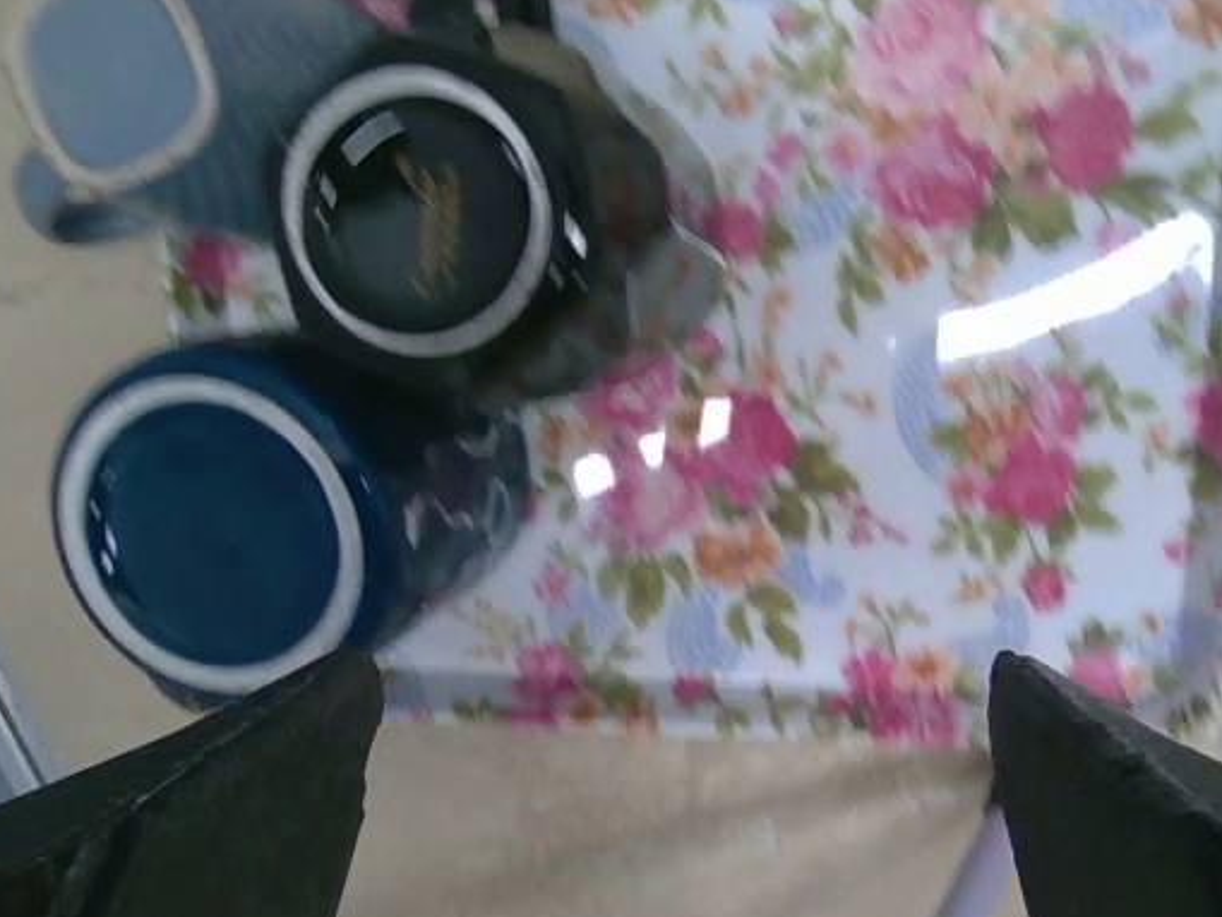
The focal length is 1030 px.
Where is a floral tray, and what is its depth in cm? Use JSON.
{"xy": [915, 474], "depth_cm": 28.9}
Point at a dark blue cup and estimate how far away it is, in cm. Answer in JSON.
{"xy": [279, 502], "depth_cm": 21.9}
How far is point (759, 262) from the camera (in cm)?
28.1
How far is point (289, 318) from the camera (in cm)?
29.8
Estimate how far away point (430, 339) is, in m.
0.18
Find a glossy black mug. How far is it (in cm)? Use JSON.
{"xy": [471, 174], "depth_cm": 17.2}
